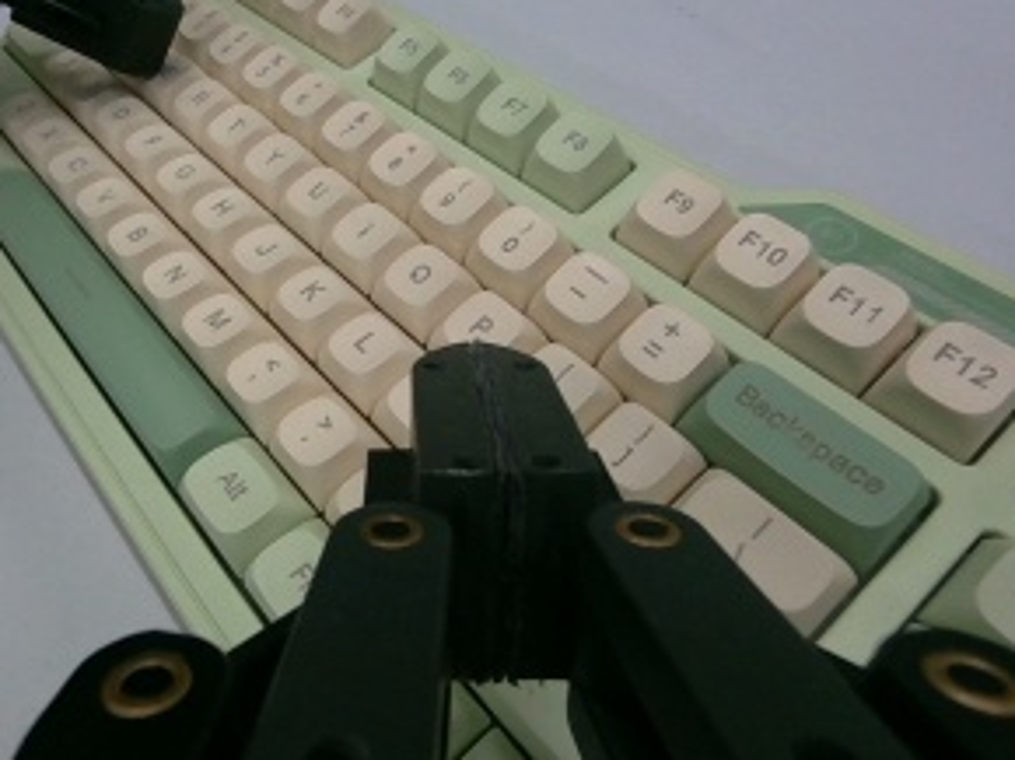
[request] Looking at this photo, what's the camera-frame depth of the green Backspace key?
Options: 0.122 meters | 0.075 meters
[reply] 0.122 meters
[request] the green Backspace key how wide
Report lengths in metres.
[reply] 0.018 meters
